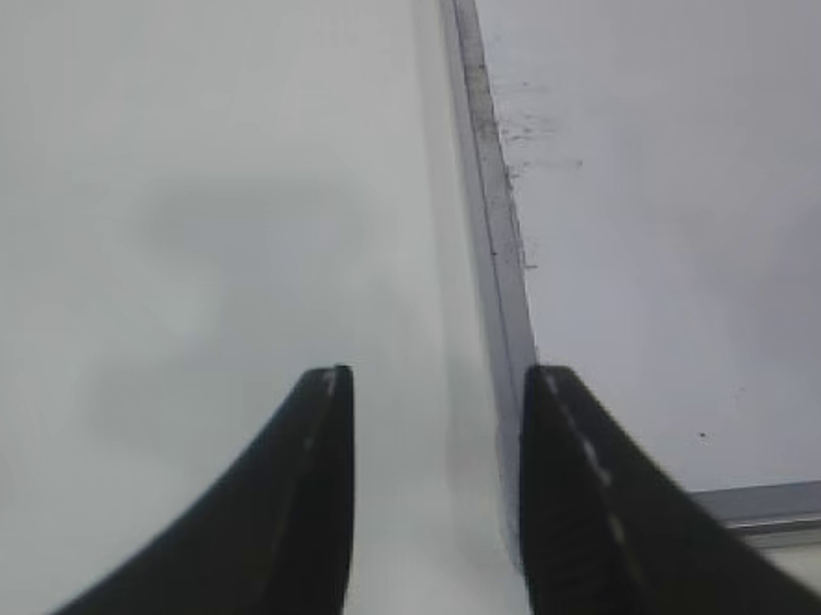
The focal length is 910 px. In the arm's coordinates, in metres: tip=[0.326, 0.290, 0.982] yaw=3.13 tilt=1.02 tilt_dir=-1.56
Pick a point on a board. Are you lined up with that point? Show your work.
Board: pixel (735, 168)
Spot straight below the gripper: below the image
Offset right in the image ≈ 0.125 m
Offset up in the image ≈ 0.201 m
Image right, in the arm's axes = (cos(yaw), sin(yaw)) = (cos(3.13), sin(3.13)) = (-1.000, 0.012)
Image up, in the arm's axes = (-sin(yaw), cos(yaw)) = (-0.012, -1.000)
Move = offset right × image right + offset up × image up = 0.125 × (-1.000, 0.012) + 0.201 × (-0.012, -1.000) = (-0.127, -0.200) m
Target = tip + move = (0.326, 0.290) + (-0.127, -0.200) = (0.199, 0.090) m
Length of the move = √((-0.127)² + (-0.200)²) = 0.237 m
Lined up (within 0.02 m)? 0.237 ≥ 0.02, so no
